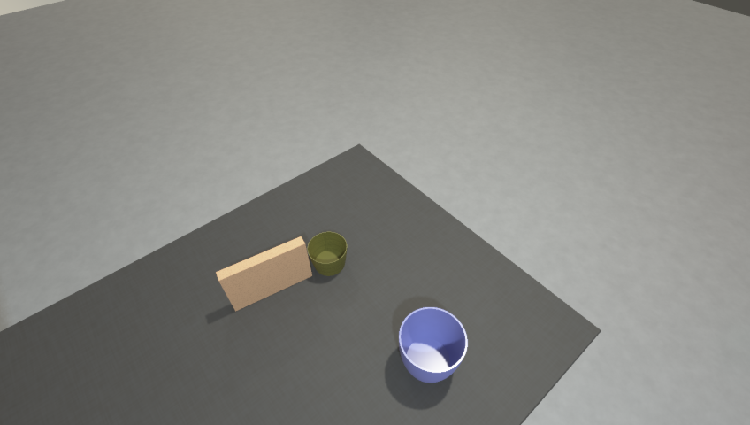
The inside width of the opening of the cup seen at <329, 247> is 3 inches.
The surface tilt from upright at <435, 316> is 4°.
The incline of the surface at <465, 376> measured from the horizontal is 0°.
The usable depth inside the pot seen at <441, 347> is 3 inches.
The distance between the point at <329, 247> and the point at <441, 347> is 11 inches.
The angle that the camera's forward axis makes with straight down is 42°.
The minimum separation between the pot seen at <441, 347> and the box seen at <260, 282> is 8 inches.
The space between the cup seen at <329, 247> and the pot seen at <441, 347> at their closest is 7 inches.
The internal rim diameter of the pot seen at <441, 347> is 4 inches.
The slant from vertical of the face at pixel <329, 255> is 89°.
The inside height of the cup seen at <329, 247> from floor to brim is 2 inches.
